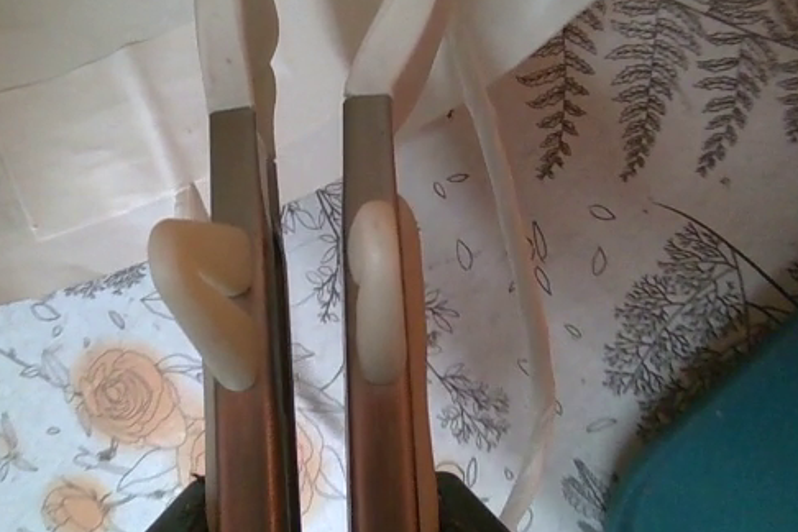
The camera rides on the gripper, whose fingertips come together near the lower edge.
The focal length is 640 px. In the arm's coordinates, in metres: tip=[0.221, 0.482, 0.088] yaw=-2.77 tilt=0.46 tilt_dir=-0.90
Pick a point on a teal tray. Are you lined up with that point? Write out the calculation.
Teal tray: at (721, 516)
Spot straight below the gripper: (322, 507)
Error right in the image ≈ 0.089 m
Error up in the image ≈ -0.026 m
Image right, in the arm's axes = (cos(yaw), sin(yaw)) = (cos(-2.77), sin(-2.77)) = (-0.932, -0.363)
Image up, in the arm's axes = (-sin(yaw), cos(yaw)) = (0.363, -0.932)
Move = error right × image right + error up × image up = 0.089 × (-0.932, -0.363) + (-0.026) × (0.363, -0.932) = (-0.092, -0.008) m
Goal = tip + move = (0.221, 0.482) + (-0.092, -0.008) = (0.129, 0.474) m
Distance to move = √((-0.092)² + (-0.008)²) = 0.092 m
Lined up (within 0.02 m)? 0.092 ≥ 0.02, so no
